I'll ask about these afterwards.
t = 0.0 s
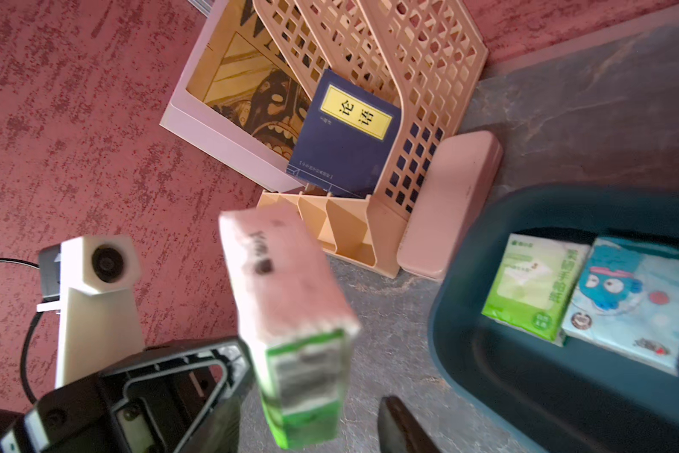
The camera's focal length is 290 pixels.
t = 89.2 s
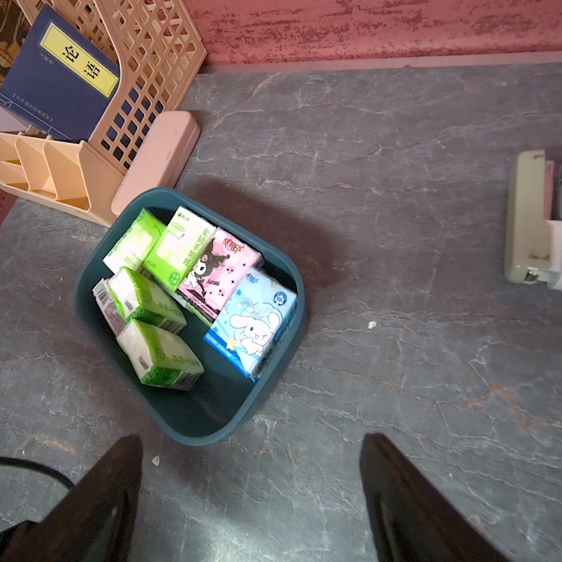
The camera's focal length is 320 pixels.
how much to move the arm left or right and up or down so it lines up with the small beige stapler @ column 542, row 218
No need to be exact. right: 8 inches, then up: 1 inch
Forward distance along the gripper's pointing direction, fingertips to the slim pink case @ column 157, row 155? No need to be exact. 15 inches
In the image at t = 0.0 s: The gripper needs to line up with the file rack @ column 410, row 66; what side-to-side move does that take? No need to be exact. right: 5 inches
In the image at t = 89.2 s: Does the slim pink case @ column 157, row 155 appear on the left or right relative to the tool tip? left
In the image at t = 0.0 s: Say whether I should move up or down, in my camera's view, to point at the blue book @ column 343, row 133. up
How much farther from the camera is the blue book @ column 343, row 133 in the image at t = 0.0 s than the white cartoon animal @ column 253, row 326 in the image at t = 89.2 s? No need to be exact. 5 inches
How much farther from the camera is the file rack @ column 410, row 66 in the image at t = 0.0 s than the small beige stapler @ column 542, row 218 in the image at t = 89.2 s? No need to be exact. 4 inches
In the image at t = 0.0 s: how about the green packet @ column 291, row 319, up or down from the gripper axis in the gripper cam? up
